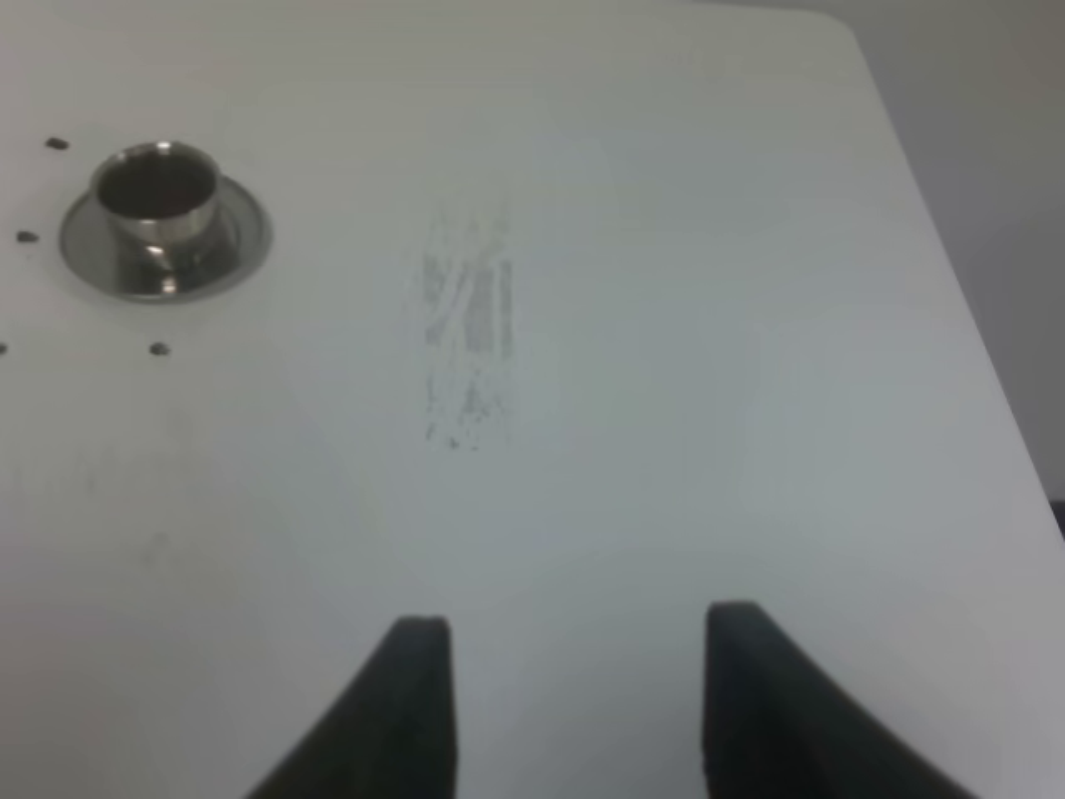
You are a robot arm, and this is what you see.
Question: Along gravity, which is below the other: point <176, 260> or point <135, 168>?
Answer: point <176, 260>

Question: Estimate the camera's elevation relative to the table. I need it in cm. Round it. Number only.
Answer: 35

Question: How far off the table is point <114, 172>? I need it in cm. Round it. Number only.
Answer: 4

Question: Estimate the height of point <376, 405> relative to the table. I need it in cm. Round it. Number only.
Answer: 0

